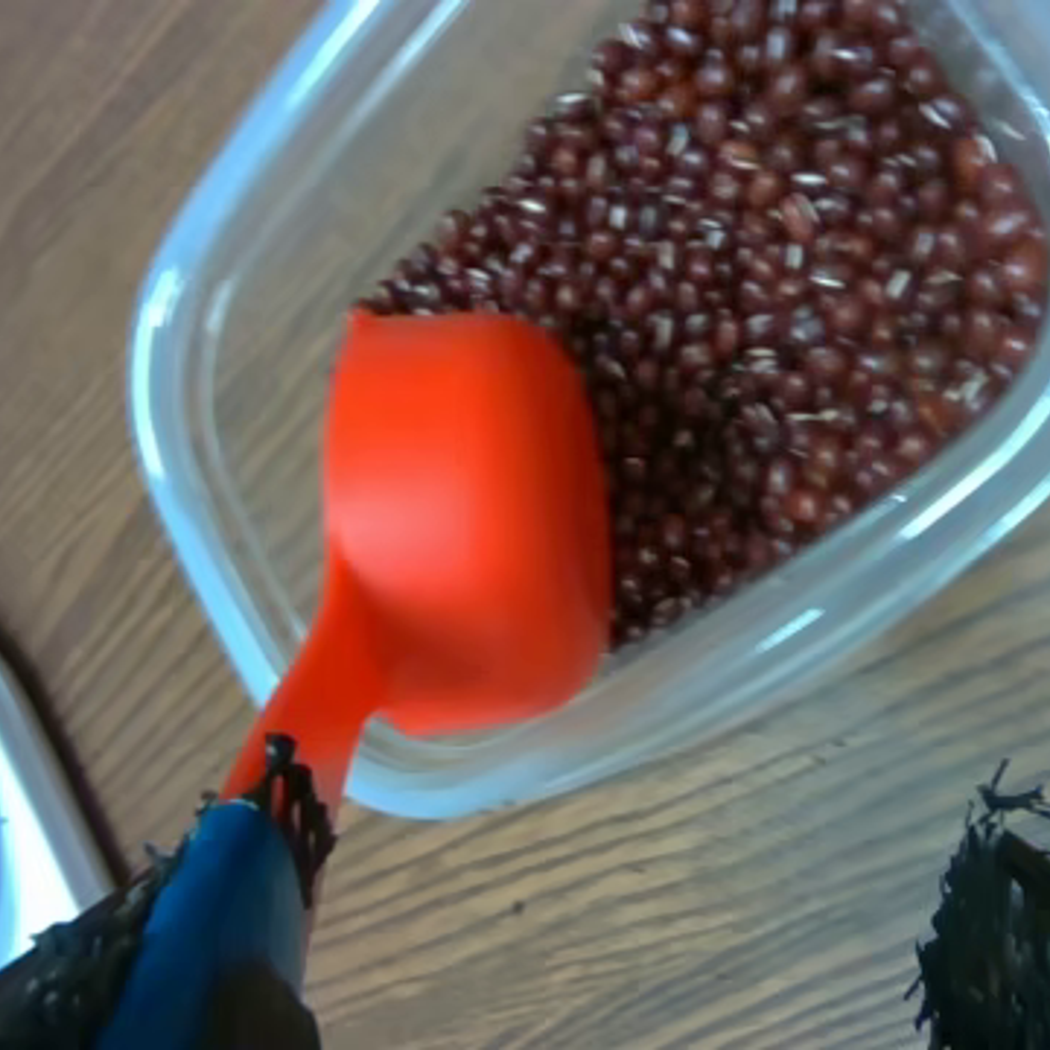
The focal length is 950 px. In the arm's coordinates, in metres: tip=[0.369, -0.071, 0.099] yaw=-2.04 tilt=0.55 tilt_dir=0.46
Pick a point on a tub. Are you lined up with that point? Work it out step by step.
Tub: at (170, 348)
Where the gripper would land: (870, 644)
Gap right in the image ≈ -0.110 m
Gap up in the image ≈ 0.058 m
Image right, in the arm's axes = (cos(yaw), sin(yaw)) = (cos(-2.04), sin(-2.04)) = (-0.452, -0.892)
Image up, in the arm's axes = (-sin(yaw), cos(yaw)) = (0.892, -0.452)
Move = gap right × image right + gap up × image up = -0.110 × (-0.452, -0.892) + 0.058 × (0.892, -0.452) = (0.101, 0.072) m
Goal = tip + move = (0.369, -0.071) + (0.101, 0.072) = (0.470, 0.001) m
Distance to move = √(0.101² + 0.072²) = 0.124 m
Lined up (within 0.02 m)? 0.124 ≥ 0.02, so no
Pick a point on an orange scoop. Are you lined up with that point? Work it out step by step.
Orange scoop: at (459, 526)
Where the gripper would land: (870, 644)
Gap right in the image ≈ -0.038 m
Gap up in the image ≈ 0.030 m
Image right, in the arm's axes = (cos(yaw), sin(yaw)) = (cos(-2.04), sin(-2.04)) = (-0.452, -0.892)
Image up, in the arm's axes = (-sin(yaw), cos(yaw)) = (0.892, -0.452)
Move = gap right × image right + gap up × image up = -0.038 × (-0.452, -0.892) + 0.030 × (0.892, -0.452) = (0.044, 0.020) m
Goal = tip + move = (0.369, -0.071) + (0.044, 0.020) = (0.413, -0.051) m
Distance to move = √(0.044² + 0.020²) = 0.048 m
Lined up (within 0.02 m)? 0.048 ≥ 0.02, so no
